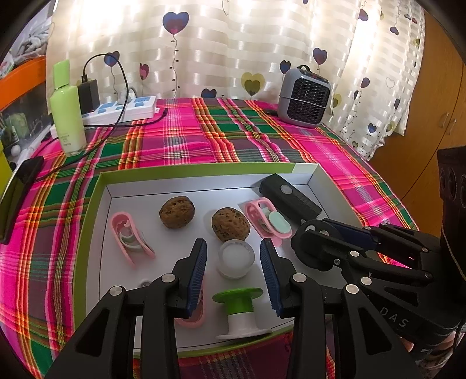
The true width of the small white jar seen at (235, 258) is 27mm.
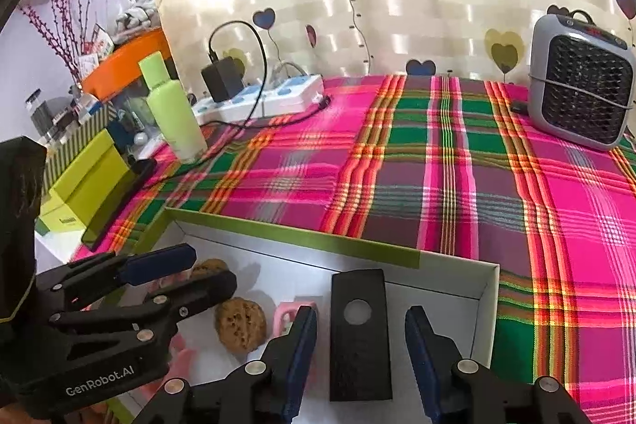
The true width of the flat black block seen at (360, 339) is 27mm.
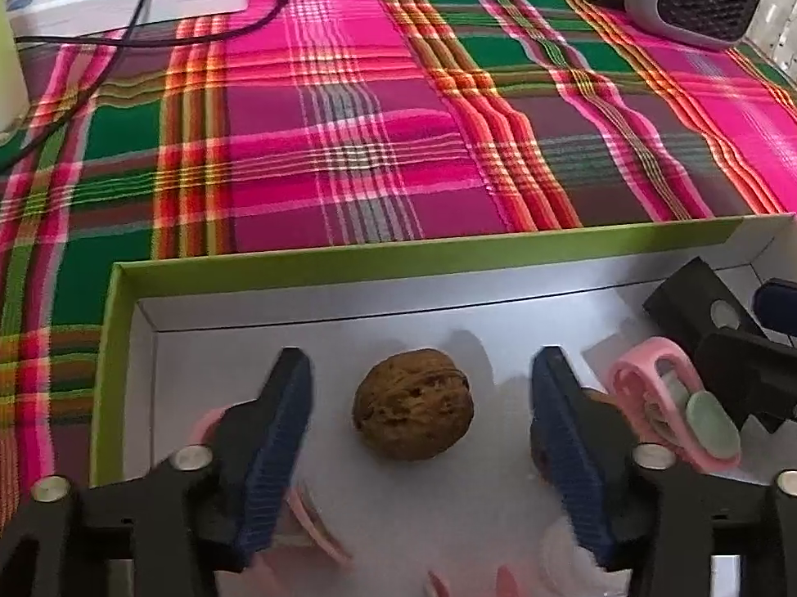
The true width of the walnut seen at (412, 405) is 30mm.
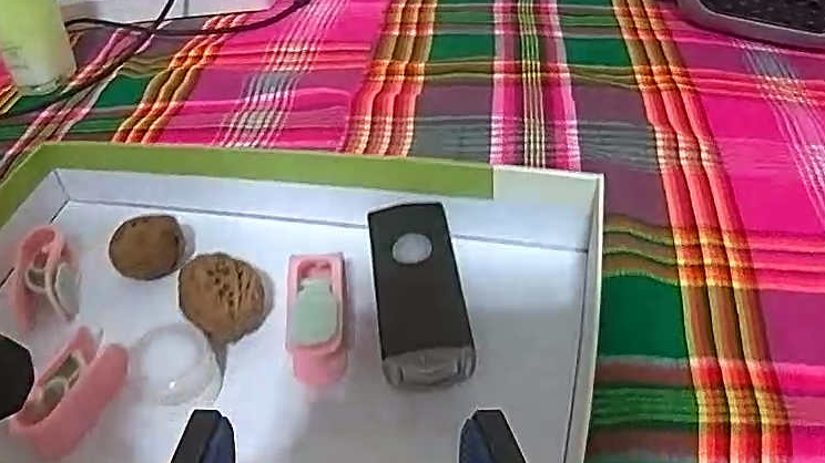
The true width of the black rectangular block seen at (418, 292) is 26mm.
